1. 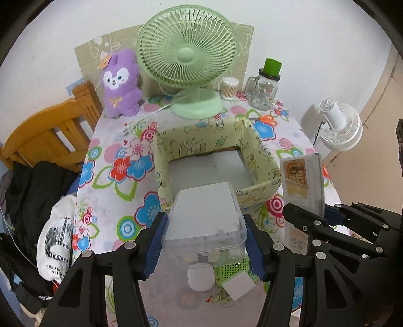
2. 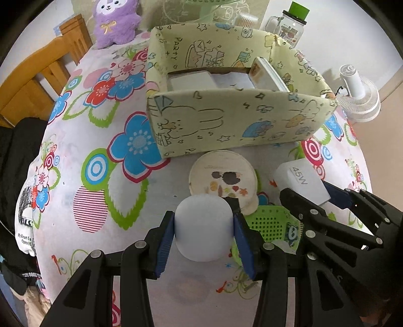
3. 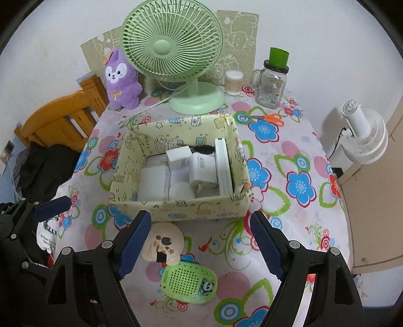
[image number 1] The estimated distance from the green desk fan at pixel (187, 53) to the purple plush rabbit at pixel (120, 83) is 9.7 inches.
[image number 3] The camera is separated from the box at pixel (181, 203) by 7.1 inches.
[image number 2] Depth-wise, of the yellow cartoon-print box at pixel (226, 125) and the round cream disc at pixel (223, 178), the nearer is the yellow cartoon-print box.
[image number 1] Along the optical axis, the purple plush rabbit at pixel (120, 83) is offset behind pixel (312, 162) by 9.3 inches.
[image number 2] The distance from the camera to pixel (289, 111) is 4.4 inches.
